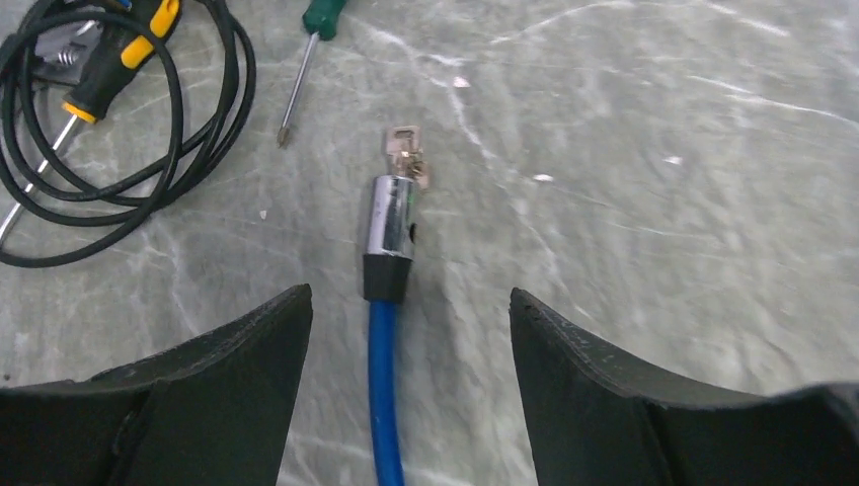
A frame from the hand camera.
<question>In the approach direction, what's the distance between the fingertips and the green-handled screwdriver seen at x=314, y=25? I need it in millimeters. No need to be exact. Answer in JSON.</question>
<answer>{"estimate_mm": 185}</answer>
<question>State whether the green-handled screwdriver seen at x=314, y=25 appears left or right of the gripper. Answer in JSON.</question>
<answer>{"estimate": "left"}</answer>
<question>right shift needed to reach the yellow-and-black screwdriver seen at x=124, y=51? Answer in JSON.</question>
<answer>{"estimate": false}</answer>
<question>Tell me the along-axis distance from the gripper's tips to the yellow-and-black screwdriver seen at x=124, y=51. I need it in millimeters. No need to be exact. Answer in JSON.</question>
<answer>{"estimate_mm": 176}</answer>
